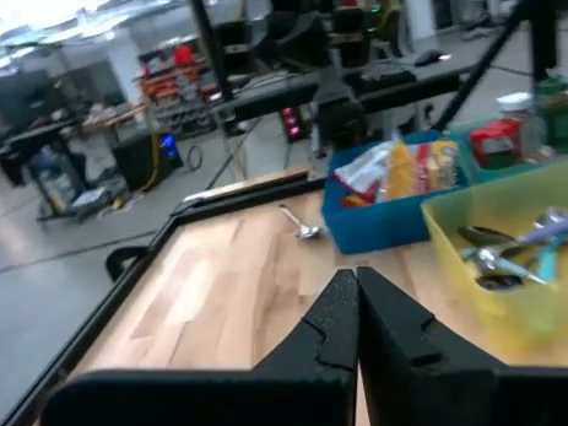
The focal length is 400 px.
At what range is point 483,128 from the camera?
555 millimetres

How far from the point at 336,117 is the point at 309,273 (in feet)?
0.999

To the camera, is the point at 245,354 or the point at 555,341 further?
the point at 245,354

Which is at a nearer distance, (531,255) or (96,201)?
(531,255)

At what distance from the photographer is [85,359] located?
49.3 cm

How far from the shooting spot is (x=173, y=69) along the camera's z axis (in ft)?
15.752

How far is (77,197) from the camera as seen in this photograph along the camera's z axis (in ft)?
15.307

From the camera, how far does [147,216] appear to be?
391.4cm

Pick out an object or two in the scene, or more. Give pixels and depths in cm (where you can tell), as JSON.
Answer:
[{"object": "loose spoon", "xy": [303, 230], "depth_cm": 60.2}, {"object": "yellow tray", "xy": [460, 253]}]

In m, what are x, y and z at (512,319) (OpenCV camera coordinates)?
(0.175, 0.082, 0.290)

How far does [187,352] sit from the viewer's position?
1.451 feet

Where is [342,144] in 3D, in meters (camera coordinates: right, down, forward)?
(0.108, -0.125, 0.722)

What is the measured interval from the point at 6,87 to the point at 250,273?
4707mm

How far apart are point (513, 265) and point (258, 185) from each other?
1.804 feet

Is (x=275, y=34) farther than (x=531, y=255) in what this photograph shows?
Yes

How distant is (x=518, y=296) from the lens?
0.277 metres

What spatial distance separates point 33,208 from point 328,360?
627.8 cm

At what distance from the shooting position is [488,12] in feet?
14.899
